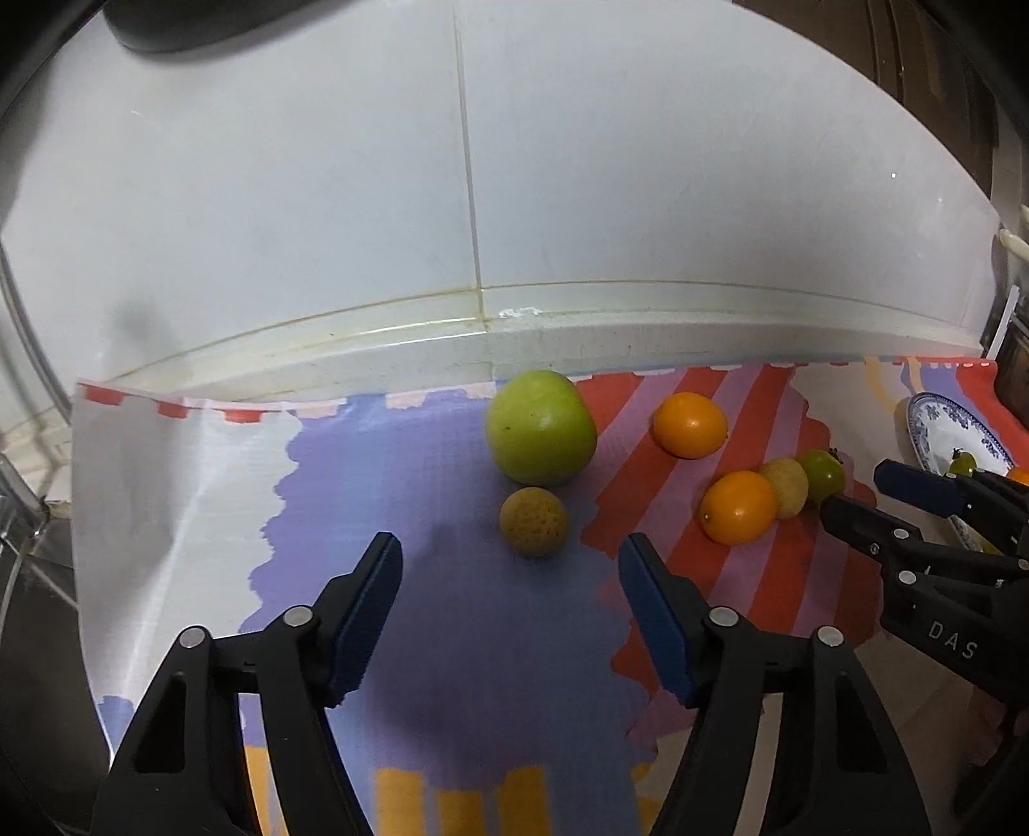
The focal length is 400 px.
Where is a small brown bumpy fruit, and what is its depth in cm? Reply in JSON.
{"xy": [533, 519], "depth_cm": 14.0}
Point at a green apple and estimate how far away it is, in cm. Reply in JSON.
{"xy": [540, 426], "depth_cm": 15.1}
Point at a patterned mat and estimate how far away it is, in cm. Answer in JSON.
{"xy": [449, 631], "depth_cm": 13.0}
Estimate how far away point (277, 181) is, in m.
0.14
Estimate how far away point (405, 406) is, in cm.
20.9
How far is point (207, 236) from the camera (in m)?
0.15
